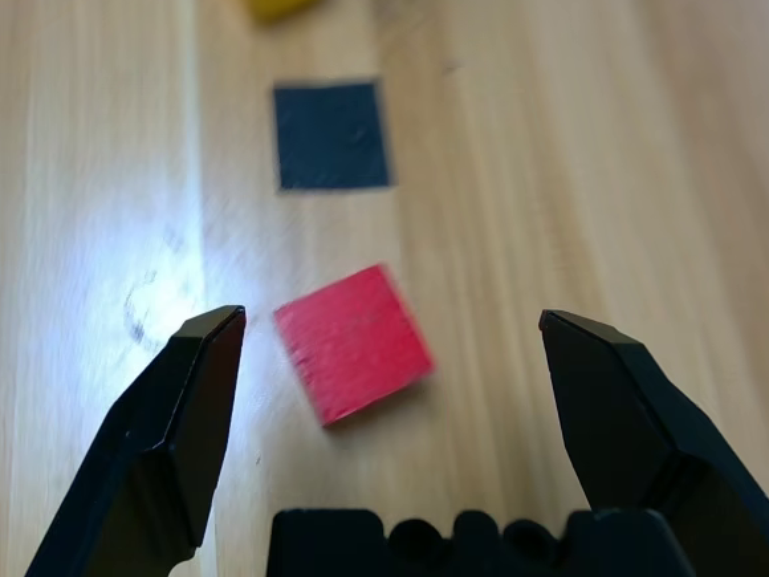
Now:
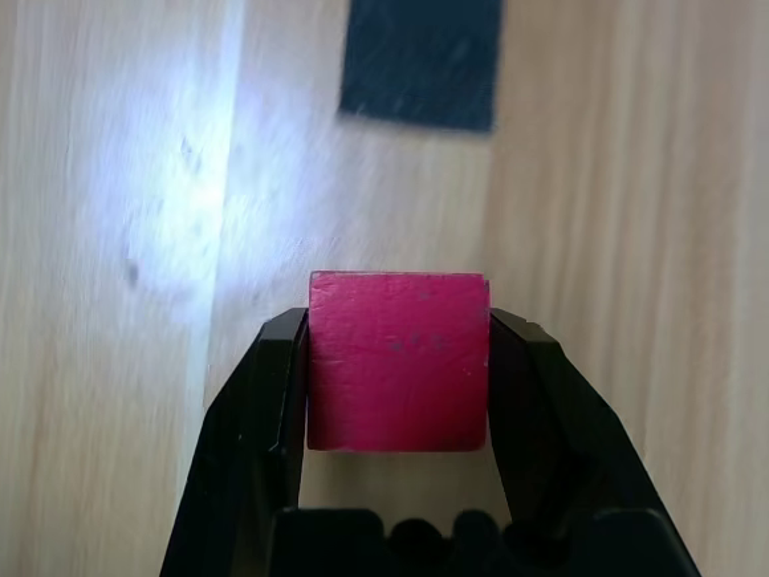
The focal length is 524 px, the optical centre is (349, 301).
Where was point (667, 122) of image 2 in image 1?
[511, 159]
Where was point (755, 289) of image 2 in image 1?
[603, 256]
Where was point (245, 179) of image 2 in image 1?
[218, 247]
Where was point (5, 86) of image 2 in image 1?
[21, 211]
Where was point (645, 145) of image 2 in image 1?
[500, 176]
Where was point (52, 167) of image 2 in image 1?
[63, 263]
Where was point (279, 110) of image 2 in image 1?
[235, 195]
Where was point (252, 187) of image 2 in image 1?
[224, 252]
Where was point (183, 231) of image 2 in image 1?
[174, 293]
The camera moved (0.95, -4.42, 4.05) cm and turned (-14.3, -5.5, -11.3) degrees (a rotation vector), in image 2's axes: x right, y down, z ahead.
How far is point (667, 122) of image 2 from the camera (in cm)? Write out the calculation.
In image 1: (511, 159)
Lens distortion: small
With the camera's turn undone = (511, 159) rotated by (14.3, 5.5, 11.3) degrees = (631, 43)
Shift in y = 43 - 122 = -79 px
Pixels from centre = 43 - 301 = -258 px
Depth = (focal length * move down - pixels from centre * move ahead) / shift = (524 * (-4.42) - (-258) * 4.05) / (-79) = (-2316.08 - (-1044.9)) / (-79) = -1271.18 / (-79) = 16.1 cm
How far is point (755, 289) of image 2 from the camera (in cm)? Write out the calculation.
In image 1: (603, 256)
Lens distortion: small
With the camera's turn undone = (603, 256) rotated by (14.3, 5.5, 11.3) degrees = (699, 176)
Shift in y = 176 - 289 = -113 px
Pixels from centre = 176 - 301 = -125 px
Depth = (focal length * move down - pixels from centre * move ahead) / shift = (524 * (-4.42) - (-125) * 4.05) / (-113) = (-2316.08 - (-506.25)) / (-113) = -1809.83 / (-113) = 16.0 cm
